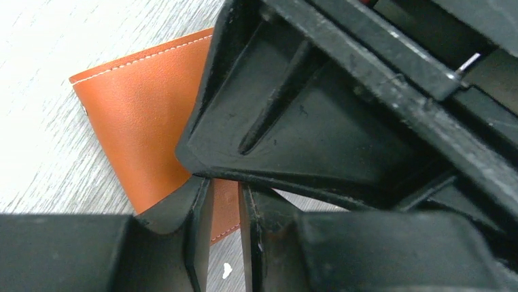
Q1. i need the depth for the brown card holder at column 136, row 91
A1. The brown card holder sits about 130 millimeters away.

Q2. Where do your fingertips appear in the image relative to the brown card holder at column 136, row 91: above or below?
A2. In the image, the fingertips are below the brown card holder at column 136, row 91.

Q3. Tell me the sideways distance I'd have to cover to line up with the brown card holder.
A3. Close to 38 millimeters left.

